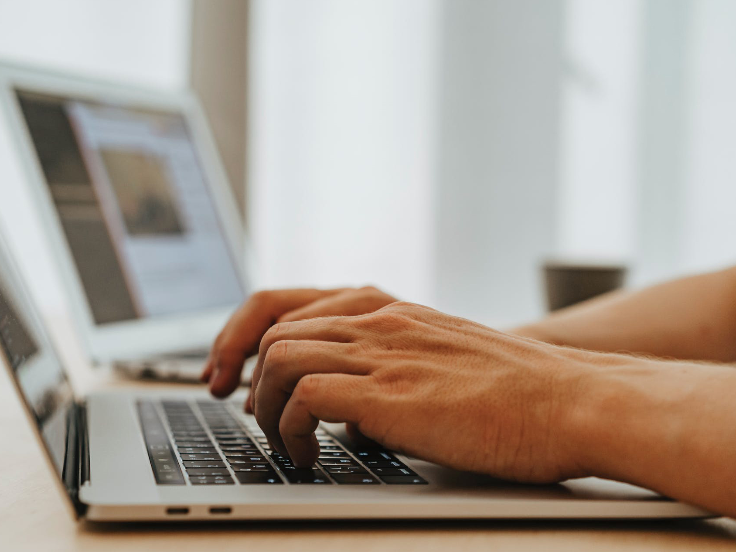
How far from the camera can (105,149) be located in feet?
3.15

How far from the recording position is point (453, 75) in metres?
2.33

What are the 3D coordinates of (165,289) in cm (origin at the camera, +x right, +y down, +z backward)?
(-27, 2, -99)

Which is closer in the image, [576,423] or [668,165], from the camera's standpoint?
[576,423]

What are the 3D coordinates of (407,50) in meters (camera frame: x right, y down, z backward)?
(0.12, -0.68, -2.30)

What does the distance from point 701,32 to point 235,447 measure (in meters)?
2.14

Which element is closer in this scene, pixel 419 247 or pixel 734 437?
pixel 734 437

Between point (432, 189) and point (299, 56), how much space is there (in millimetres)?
581

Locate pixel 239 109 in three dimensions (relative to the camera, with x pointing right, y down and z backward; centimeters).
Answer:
(-36, -47, -210)

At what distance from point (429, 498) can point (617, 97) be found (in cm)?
210

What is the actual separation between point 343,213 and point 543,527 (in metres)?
2.00

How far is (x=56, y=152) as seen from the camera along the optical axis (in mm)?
891

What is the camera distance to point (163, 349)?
0.96 meters

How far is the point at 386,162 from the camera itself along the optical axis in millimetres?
2319

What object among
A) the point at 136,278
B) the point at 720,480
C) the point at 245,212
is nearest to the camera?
the point at 720,480

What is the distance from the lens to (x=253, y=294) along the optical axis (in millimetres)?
644

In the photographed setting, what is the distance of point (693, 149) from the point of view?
2203mm

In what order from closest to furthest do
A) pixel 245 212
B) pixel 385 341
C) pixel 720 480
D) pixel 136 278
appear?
pixel 720 480 → pixel 385 341 → pixel 136 278 → pixel 245 212

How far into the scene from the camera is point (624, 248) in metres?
2.27

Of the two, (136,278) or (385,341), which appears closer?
(385,341)

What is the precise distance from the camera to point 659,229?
7.37 ft

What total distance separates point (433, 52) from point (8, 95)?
1.65m

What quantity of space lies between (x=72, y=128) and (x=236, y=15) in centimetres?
138
